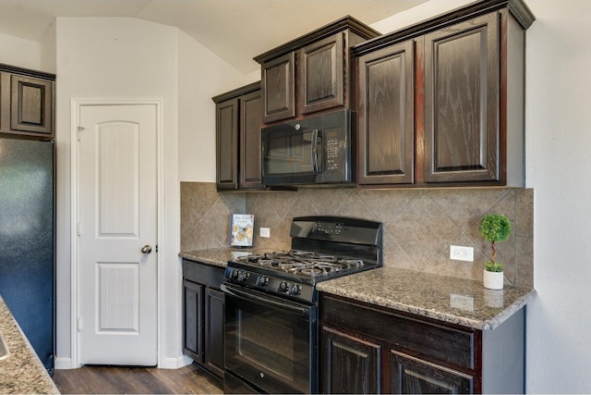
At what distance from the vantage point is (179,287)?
2.95 m

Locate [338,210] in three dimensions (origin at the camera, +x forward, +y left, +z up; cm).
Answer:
(263, -31, -9)

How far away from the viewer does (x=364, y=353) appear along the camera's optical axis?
1.73 m

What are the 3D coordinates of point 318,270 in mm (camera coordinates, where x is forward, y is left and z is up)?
(2072, -128, -412)

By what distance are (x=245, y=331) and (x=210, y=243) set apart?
1.01 metres

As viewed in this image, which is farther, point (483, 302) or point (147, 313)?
point (147, 313)

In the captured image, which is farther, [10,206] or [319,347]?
[10,206]

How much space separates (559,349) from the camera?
1.72 metres

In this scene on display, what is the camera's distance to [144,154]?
9.51 feet

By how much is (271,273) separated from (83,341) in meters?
1.83

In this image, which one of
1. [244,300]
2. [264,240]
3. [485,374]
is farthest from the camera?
[264,240]

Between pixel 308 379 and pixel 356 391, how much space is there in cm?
28

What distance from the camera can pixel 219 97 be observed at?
122 inches

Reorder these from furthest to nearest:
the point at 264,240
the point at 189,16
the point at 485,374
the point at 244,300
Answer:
the point at 264,240 → the point at 189,16 → the point at 244,300 → the point at 485,374

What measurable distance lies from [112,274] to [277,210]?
4.59ft

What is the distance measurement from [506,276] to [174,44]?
9.24 feet

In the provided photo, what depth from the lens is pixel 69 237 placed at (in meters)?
2.86

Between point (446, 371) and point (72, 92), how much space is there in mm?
3111

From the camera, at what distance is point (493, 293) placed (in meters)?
1.72

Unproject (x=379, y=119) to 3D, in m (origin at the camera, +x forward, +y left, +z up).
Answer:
(2.00, -0.46, 0.42)

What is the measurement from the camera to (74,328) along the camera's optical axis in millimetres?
2850

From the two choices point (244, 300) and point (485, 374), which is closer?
point (485, 374)

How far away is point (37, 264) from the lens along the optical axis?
8.71ft
